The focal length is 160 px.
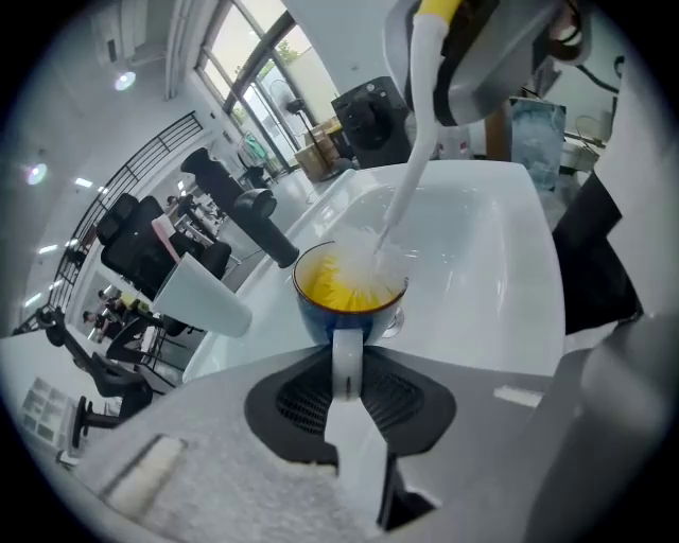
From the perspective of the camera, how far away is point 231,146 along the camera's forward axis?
3199mm

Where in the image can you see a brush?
[408, 179]

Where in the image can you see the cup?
(349, 285)

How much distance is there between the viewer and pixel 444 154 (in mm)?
1115

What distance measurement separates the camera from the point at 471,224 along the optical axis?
17.1 centimetres

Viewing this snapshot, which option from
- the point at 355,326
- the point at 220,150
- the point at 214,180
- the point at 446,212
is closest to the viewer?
the point at 355,326

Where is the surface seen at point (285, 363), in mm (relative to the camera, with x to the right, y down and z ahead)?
(-29, 51, 74)

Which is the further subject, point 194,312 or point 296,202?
point 296,202

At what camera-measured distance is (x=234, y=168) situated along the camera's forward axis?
3.57 m

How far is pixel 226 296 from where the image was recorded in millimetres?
181

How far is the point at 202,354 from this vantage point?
0.666 ft

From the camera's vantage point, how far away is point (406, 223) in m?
0.24

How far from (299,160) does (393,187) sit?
2699mm

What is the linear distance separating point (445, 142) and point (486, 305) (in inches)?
64.36

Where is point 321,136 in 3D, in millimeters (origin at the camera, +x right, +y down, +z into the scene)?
(-305, -2030, 2065)

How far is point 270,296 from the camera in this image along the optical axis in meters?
0.23

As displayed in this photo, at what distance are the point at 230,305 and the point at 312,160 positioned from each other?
2.65 meters

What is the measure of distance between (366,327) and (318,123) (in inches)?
136.29

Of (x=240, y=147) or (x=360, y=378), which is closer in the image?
(x=360, y=378)
